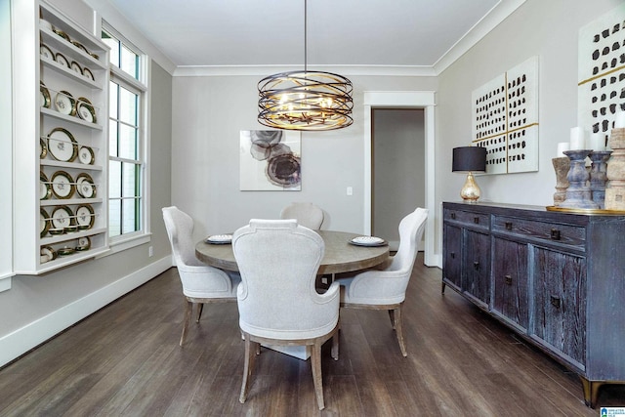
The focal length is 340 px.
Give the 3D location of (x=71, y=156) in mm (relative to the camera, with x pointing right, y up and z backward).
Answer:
(-1832, 394, -2598)

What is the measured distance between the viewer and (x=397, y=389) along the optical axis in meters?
1.84

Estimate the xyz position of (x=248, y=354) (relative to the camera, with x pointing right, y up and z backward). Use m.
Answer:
(-0.33, -0.74, -1.75)

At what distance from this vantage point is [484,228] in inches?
104

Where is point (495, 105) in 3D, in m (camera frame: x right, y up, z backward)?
(1.75, 0.98, -3.26)

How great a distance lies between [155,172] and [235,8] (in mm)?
2119

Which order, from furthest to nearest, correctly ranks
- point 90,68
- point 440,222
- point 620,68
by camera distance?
point 440,222
point 90,68
point 620,68

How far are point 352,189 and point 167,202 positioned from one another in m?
2.45

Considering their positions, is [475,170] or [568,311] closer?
[568,311]

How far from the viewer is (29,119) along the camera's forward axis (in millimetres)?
2152

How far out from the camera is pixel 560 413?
5.37ft

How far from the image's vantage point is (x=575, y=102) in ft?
7.60

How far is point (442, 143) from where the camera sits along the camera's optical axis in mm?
4504

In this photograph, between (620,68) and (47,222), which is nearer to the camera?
(620,68)

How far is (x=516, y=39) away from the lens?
296 cm

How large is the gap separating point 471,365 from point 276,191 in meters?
3.14

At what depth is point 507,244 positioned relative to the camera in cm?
234

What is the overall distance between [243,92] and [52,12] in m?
2.41

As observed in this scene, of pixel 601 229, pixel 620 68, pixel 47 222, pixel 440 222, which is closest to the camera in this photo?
pixel 601 229

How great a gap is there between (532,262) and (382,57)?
10.1ft

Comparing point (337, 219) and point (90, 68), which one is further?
point (337, 219)

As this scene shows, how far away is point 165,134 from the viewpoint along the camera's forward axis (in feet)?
14.4

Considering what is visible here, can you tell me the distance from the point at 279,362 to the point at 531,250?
5.57 ft
